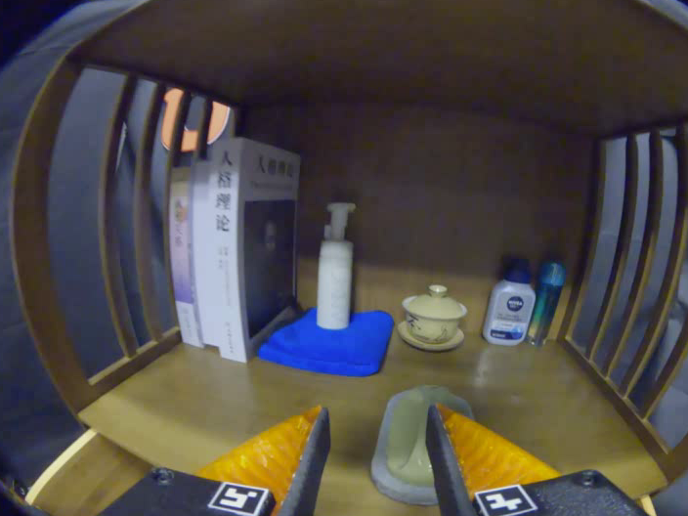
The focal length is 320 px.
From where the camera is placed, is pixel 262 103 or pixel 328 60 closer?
pixel 328 60

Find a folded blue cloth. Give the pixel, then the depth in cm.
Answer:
(330,341), 37.1 cm

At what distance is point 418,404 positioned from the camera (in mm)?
196

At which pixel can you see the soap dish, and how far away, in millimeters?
(406, 450), 169 millimeters

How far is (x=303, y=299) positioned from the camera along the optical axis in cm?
49.3

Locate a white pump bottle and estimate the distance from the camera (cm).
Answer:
[335, 273], 42.2 cm

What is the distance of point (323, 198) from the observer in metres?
0.454

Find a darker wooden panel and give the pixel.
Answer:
(399, 28)

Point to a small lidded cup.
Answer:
[434,315]

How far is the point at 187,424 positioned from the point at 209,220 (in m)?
0.228

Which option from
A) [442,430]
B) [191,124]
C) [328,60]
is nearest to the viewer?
[442,430]

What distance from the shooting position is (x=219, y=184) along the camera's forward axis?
1.002 ft

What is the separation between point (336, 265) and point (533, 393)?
0.302m

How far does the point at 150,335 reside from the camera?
1.075 feet

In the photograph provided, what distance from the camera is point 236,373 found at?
1.032 ft

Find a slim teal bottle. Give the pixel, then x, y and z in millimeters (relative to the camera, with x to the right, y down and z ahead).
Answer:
(547, 296), at (286, 56, 384)

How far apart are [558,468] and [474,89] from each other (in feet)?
1.478

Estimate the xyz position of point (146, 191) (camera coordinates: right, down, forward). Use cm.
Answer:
(-21.7, -9.0, 29.5)

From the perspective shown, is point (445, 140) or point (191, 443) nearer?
point (191, 443)

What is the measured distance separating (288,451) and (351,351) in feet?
0.842

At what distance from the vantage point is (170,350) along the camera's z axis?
0.348 m

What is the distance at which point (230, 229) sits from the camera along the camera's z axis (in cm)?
30.8

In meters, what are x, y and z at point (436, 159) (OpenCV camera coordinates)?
(0.122, -0.159, 0.411)
